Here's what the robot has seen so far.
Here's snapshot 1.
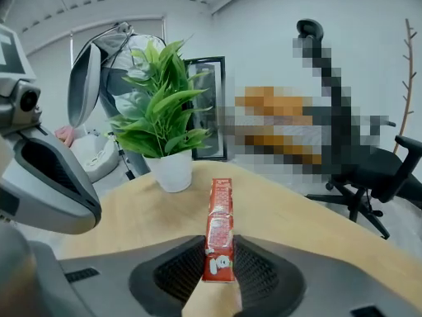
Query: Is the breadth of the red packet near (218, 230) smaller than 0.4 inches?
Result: nope
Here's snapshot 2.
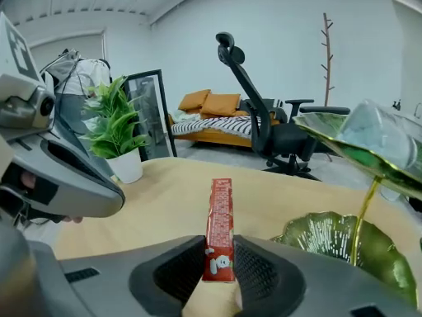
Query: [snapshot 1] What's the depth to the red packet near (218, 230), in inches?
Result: 4
